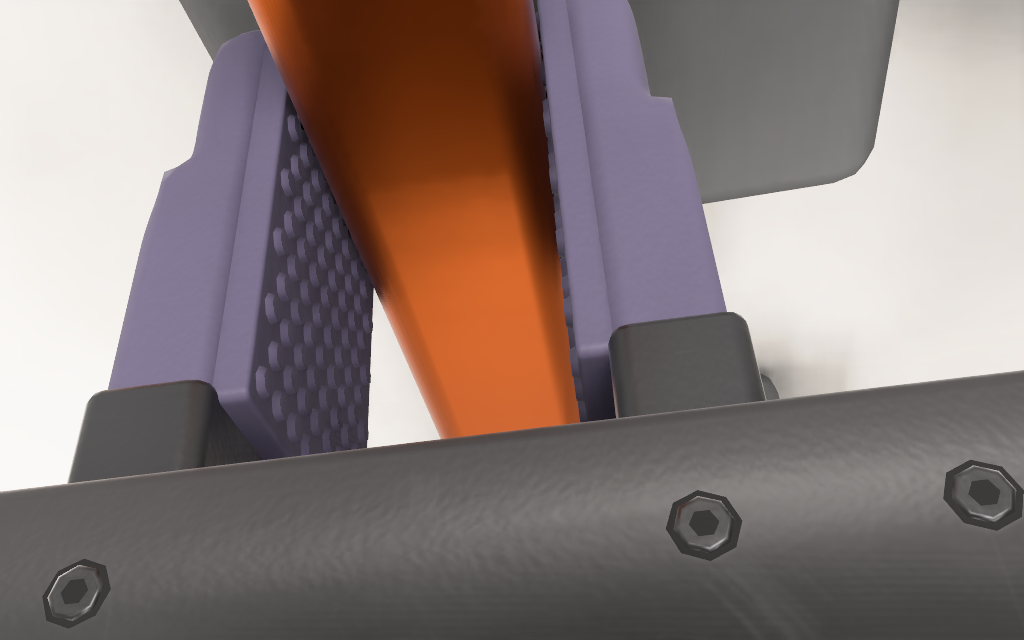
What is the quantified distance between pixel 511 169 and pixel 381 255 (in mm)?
22

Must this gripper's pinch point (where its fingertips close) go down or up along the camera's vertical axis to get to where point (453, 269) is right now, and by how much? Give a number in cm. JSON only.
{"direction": "down", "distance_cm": 1.9}

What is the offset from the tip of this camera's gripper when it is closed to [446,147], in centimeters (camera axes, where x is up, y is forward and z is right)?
(-0.7, -2.1, 0.2)

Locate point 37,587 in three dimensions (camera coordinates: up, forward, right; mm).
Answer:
(-19, 68, -33)

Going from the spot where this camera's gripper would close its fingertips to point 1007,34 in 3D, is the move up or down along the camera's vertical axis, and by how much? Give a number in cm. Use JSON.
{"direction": "up", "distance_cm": 3.7}

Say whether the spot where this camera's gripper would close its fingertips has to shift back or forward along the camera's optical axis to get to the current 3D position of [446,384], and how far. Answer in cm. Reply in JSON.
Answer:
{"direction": "forward", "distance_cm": 2.1}

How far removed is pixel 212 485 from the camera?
7.0 centimetres

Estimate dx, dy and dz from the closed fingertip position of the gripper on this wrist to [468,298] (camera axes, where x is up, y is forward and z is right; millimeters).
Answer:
(-23, 3, 3)

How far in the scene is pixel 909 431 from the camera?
0.213 ft

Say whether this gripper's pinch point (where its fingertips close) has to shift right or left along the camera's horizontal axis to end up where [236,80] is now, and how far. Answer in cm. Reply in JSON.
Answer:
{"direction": "left", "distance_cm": 2.2}

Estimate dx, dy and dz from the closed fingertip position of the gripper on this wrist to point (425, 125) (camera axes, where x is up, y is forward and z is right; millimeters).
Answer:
(-5, -24, -1)

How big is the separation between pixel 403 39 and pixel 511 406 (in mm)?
74

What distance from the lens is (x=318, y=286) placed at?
10.9cm

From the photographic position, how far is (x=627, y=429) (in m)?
0.068

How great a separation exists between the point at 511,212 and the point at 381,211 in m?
0.016

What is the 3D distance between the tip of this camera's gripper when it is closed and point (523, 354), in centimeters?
3.6

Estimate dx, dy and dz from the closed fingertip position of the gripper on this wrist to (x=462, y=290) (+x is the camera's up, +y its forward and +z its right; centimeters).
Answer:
(-2.2, 0.1, 0.2)

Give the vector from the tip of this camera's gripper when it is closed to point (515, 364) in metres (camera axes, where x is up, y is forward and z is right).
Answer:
(-0.033, 0.017, 0.009)

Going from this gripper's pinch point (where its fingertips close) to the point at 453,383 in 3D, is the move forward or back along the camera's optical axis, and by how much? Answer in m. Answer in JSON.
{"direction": "forward", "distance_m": 0.021}

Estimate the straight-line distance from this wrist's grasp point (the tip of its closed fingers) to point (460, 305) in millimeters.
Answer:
24
